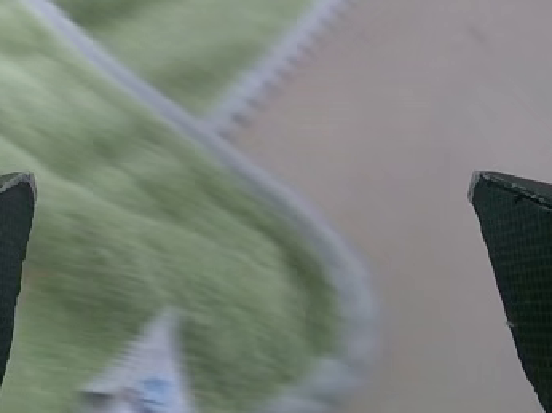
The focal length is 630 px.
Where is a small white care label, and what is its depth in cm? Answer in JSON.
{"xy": [136, 407], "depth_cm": 13.4}
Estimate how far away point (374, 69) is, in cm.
20.5
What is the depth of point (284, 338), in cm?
14.1
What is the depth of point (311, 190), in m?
0.17
